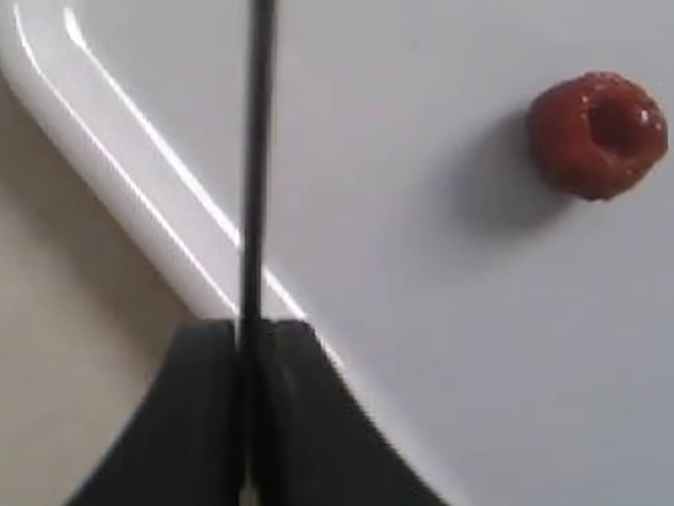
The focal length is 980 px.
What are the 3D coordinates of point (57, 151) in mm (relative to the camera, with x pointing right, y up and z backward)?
(-55, 19, -189)

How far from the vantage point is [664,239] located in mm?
224

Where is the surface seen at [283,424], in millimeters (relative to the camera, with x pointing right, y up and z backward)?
(-5, -15, -93)

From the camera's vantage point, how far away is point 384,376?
0.208 meters

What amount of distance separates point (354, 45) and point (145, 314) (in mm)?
70

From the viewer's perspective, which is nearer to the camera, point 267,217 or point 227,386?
point 227,386

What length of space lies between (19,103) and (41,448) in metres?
0.066

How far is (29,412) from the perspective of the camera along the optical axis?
19.0 centimetres

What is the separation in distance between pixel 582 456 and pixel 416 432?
3.6cm

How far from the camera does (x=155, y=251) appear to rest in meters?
0.189

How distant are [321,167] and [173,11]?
44 mm

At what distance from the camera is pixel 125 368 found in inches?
7.65

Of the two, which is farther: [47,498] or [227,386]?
[47,498]

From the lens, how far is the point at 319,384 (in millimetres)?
100

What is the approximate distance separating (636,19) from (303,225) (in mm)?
87

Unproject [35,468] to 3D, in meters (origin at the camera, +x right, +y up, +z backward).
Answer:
(-0.058, -0.041, -0.191)

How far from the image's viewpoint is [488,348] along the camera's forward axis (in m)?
0.213

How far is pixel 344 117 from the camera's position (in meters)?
0.203

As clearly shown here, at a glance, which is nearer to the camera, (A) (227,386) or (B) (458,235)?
(A) (227,386)

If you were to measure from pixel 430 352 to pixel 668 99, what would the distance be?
0.077 metres

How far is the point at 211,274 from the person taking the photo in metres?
0.193
